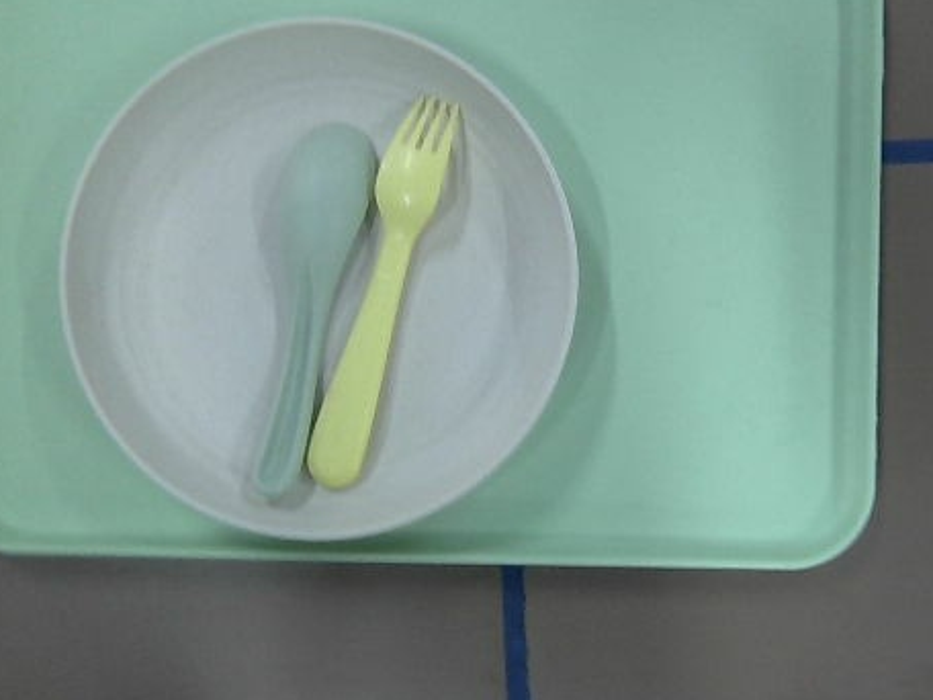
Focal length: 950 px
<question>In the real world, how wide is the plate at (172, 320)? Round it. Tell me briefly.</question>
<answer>Around 0.20 m across.</answer>
